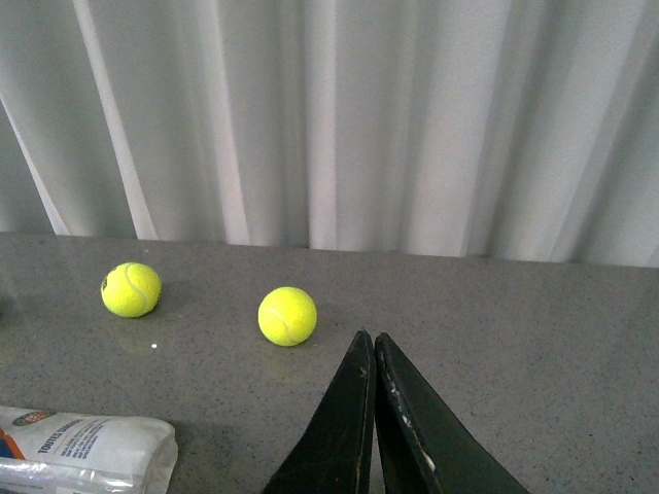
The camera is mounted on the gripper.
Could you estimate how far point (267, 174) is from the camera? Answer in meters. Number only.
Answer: 0.625
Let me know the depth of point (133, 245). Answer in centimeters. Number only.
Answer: 67.7
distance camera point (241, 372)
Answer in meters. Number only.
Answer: 0.450
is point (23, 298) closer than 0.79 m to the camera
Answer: Yes.
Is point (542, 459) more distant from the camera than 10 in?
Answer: Yes.
